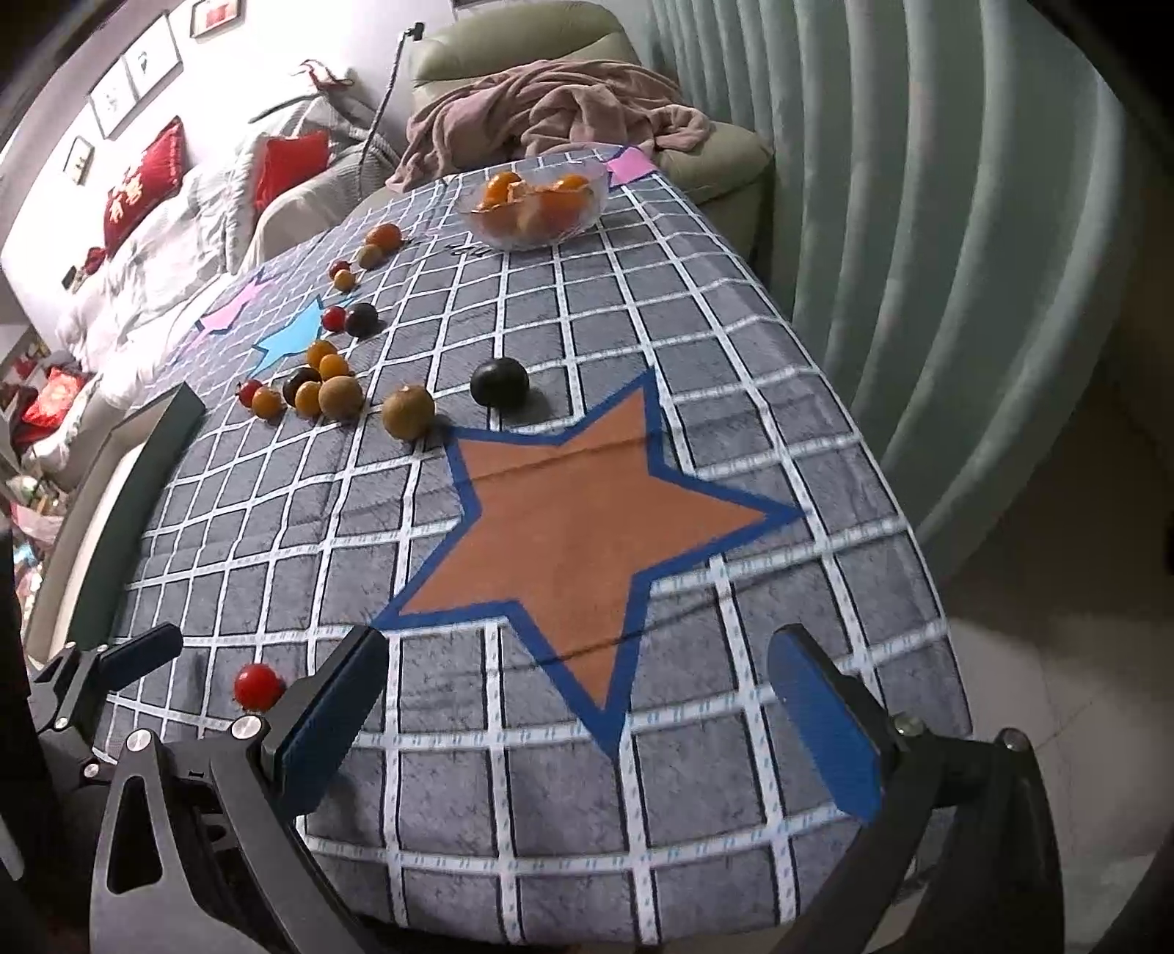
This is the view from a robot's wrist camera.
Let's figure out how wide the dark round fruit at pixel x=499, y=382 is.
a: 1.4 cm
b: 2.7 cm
b: 2.7 cm
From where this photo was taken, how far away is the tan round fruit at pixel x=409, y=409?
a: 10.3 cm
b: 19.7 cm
b: 19.7 cm
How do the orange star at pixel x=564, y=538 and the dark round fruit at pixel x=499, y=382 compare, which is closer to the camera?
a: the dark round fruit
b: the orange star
b: the orange star
